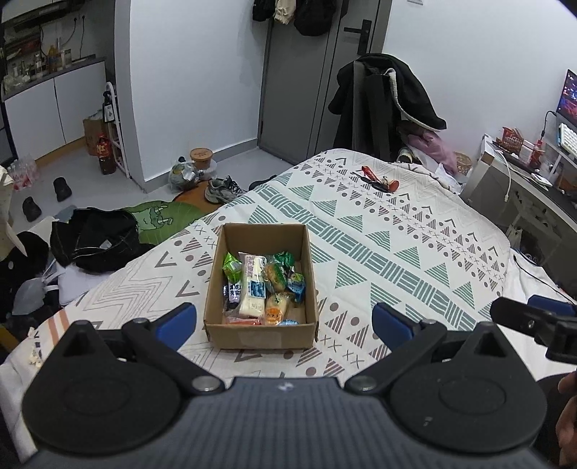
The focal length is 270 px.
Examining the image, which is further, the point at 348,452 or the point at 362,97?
the point at 362,97

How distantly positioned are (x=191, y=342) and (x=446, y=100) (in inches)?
53.96

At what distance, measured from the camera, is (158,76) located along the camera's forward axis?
3.516ft

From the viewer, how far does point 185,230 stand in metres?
0.576

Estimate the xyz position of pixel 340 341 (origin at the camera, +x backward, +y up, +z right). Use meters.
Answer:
(-0.422, -0.168, 0.093)

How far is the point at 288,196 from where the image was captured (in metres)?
0.711

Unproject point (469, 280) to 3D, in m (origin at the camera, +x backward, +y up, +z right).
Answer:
(-0.539, -0.098, 0.450)

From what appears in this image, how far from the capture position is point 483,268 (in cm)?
57.4

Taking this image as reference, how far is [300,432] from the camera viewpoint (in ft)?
0.145

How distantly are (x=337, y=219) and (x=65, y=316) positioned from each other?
0.656 metres

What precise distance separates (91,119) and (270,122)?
1361 millimetres

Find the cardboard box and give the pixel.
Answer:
(260, 334)

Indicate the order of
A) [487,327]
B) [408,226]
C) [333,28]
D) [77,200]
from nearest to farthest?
[487,327]
[408,226]
[333,28]
[77,200]

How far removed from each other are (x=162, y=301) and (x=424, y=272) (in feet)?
1.796

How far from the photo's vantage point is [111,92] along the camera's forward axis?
1129 millimetres

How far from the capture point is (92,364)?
0.055m

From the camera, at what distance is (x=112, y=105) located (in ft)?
3.867

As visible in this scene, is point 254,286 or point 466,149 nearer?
point 254,286
